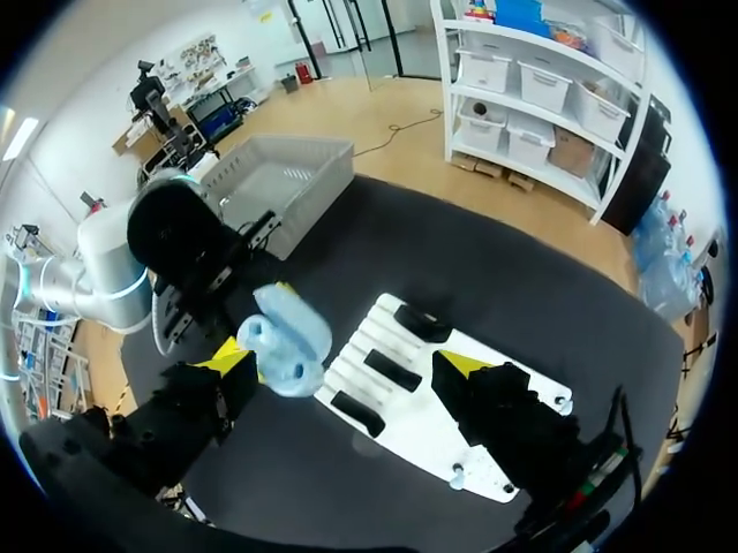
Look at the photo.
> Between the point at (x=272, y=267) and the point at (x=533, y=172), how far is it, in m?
Approx. 1.503 metres.
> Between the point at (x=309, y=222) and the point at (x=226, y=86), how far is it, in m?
Approx. 3.741 metres.
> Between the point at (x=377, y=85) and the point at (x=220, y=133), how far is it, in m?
Approx. 2.174 metres.
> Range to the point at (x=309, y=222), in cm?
Approx. 39.7 centimetres.
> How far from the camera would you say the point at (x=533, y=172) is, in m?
Approx. 1.080 metres.
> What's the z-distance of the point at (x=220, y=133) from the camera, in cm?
Approx. 258.7 centimetres.
